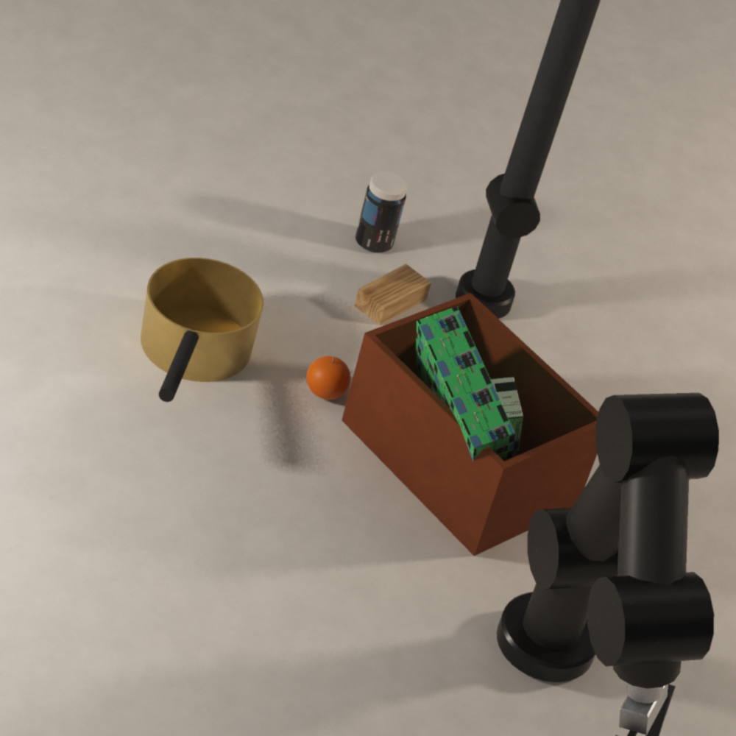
**Question:** Tell me the width of the jar in the real world.
**Answer:** roughly 0.06 m

**Question:** Tell me the width of the pot in the real world.
**Answer:** roughly 0.19 m

**Question:** What's the camera depth reading for the block at <392, 294>?
**Answer:** roughly 3.22 m

**Question:** which is deeper the box at <462, 382> or the jar
**Answer:** the jar

